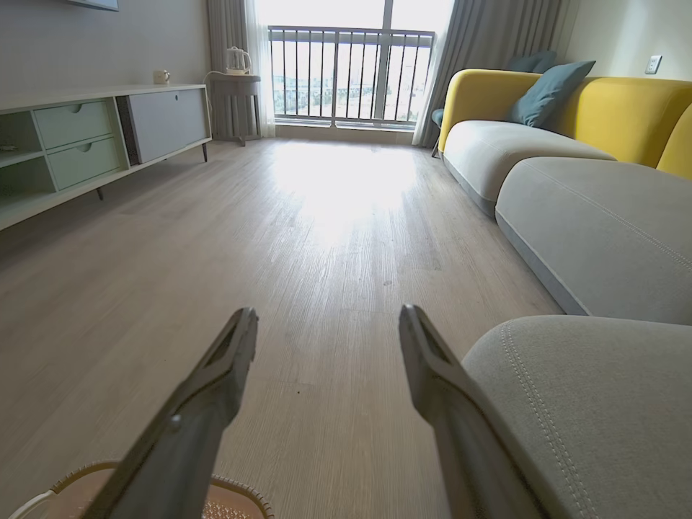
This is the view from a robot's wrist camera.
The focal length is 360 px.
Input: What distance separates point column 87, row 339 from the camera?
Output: Approximately 86.7 centimetres.
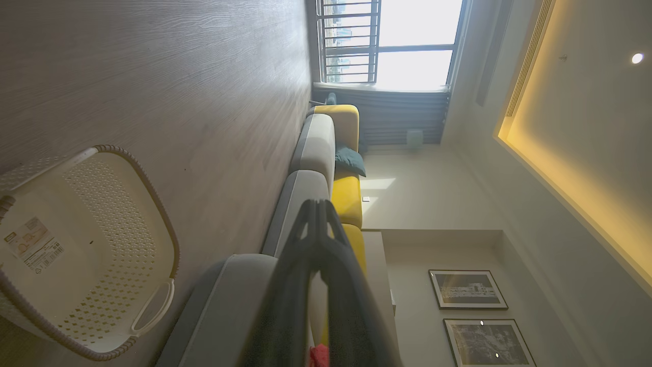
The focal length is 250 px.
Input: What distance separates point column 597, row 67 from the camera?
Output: Approximately 215.3 centimetres.
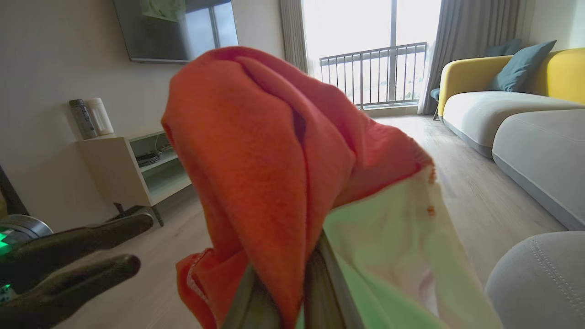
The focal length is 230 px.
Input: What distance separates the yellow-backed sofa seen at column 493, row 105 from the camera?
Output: Approximately 142.4 centimetres.
